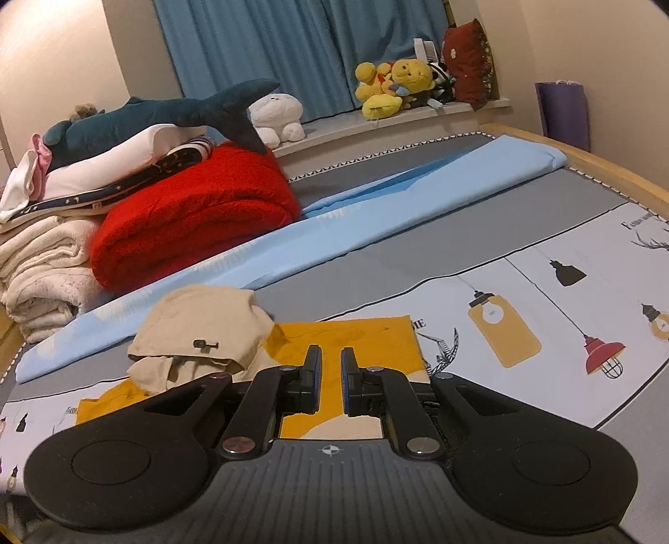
Which object has the greater depth, point <524, 156> or point <557, 218>?
Point <524, 156> lies farther out.
Which object has the greater depth, point <455, 163> or point <272, 519>?
Point <455, 163> lies farther out.
Which object has the greater depth, point <151, 387> or point <515, 169>?
Point <515, 169> lies farther out.
I need the actual distance from point <159, 191> to point <515, 169>, not the on-screen one. (Unit: metres) Roughly is fine.
approx 0.86 metres
Q: distance between point <557, 218> and point <455, 163>? (Unit: metres) Roughly is fine.
About 0.32 metres, straight-line.
